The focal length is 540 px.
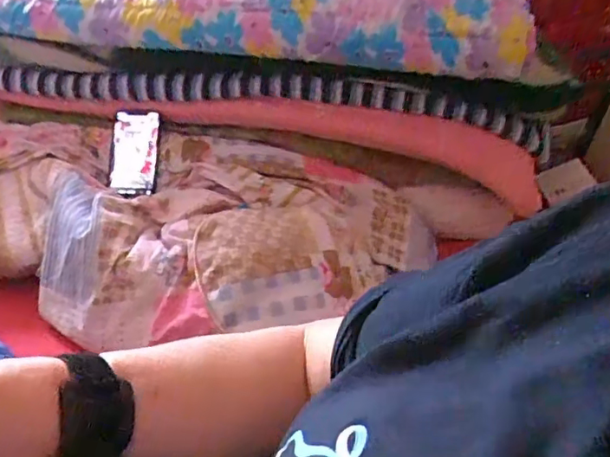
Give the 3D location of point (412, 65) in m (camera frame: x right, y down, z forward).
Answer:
(0.132, -0.200, 0.660)

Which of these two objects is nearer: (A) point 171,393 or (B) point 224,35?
(A) point 171,393

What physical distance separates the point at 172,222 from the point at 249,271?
153 mm

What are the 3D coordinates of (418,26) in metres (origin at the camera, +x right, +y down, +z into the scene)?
(0.132, -0.236, 0.626)

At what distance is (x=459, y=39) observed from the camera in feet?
2.056

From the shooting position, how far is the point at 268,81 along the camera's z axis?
739 mm

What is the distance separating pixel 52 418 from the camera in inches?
10.05

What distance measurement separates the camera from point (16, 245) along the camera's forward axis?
71.1cm

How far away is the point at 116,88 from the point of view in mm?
782

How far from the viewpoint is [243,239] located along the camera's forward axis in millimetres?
643

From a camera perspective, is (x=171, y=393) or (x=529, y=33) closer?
(x=171, y=393)

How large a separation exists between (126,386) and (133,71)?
1.877ft

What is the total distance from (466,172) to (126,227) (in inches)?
18.95

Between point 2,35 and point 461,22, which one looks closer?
point 461,22

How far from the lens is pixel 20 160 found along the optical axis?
2.391 feet

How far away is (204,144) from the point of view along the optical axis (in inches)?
31.12

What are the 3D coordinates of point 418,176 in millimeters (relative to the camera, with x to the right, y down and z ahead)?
(169, -77, 795)

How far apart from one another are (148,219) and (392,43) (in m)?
0.379

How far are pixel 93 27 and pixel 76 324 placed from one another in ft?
1.257

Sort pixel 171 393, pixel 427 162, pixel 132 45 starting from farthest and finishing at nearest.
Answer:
1. pixel 427 162
2. pixel 132 45
3. pixel 171 393

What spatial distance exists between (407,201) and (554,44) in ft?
0.910

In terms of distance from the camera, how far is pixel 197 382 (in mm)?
304

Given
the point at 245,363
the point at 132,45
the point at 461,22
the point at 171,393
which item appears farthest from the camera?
the point at 132,45
